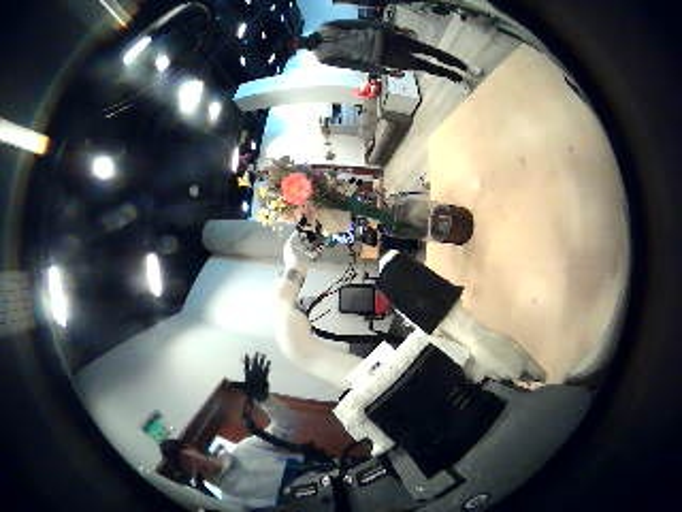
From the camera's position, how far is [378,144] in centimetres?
288.9

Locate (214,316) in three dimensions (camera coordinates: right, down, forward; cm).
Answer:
(-172.1, 91.7, 183.4)

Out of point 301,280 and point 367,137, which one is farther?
point 367,137

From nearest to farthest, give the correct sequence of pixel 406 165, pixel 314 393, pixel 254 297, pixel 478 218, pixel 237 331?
pixel 478 218 → pixel 314 393 → pixel 237 331 → pixel 254 297 → pixel 406 165

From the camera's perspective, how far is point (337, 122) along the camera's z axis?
11.452 ft

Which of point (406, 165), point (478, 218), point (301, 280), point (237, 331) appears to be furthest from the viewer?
point (406, 165)

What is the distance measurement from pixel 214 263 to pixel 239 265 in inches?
23.44

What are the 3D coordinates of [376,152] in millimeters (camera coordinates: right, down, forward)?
(910, -2234, 3184)

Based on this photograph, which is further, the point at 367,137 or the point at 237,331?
the point at 367,137

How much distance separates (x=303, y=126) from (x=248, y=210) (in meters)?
2.712

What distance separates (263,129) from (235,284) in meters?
4.207

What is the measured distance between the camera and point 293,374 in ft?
4.663

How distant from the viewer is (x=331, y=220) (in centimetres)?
45.0

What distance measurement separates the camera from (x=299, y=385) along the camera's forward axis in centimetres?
133.3

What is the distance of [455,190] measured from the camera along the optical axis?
45.5cm

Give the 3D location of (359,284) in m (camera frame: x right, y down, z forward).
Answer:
(0.347, 0.481, 2.324)

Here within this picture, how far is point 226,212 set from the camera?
10.153ft

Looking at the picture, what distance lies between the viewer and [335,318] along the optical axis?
2.134 metres

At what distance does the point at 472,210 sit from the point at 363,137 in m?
4.257

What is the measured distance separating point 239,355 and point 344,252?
217.6 centimetres

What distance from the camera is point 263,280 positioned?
242.0 centimetres

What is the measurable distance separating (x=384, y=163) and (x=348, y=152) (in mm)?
1011
